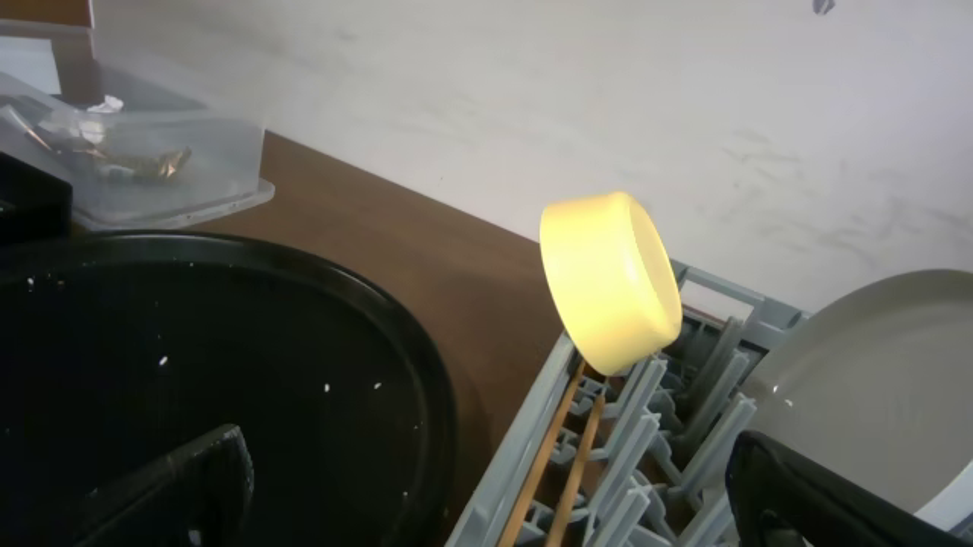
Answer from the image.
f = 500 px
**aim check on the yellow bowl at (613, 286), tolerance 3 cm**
No

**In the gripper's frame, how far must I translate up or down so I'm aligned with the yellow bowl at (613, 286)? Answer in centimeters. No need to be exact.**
3 down

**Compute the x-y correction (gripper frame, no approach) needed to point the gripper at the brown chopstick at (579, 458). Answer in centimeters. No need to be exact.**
6 right / 17 down

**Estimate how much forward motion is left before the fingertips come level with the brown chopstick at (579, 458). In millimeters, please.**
164

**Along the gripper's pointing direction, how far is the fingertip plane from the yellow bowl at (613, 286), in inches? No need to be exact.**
5

